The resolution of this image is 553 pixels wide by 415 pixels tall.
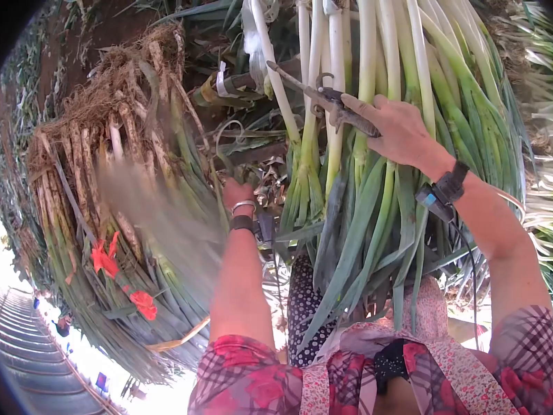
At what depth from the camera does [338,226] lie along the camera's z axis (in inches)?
18.24

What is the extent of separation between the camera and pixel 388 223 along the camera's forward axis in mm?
347

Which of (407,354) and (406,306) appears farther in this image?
(406,306)

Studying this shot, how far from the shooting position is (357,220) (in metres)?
0.371

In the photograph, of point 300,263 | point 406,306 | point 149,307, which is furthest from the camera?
point 300,263

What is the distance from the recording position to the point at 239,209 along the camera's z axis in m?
0.456

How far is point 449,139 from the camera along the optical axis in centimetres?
26.6

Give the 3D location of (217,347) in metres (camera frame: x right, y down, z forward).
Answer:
(-0.069, 0.154, 0.194)

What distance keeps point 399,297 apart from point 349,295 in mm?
112

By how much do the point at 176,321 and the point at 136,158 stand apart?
0.407m

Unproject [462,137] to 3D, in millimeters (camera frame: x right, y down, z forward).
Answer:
(309, -123, 240)

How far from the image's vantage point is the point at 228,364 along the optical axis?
167 mm

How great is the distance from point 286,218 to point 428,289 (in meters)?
0.412

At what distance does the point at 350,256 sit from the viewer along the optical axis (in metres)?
0.394

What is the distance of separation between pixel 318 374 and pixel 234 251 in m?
0.217

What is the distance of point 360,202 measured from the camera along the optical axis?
0.361 meters

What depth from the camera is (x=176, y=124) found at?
0.421m

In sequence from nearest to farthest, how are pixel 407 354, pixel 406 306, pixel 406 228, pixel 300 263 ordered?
pixel 407 354
pixel 406 228
pixel 406 306
pixel 300 263

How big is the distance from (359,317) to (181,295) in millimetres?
499

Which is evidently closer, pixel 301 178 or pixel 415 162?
pixel 415 162

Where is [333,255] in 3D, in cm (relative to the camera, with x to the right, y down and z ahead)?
(14.0, 12.0, 50.9)

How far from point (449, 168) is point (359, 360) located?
0.989 ft

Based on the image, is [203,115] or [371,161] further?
[203,115]
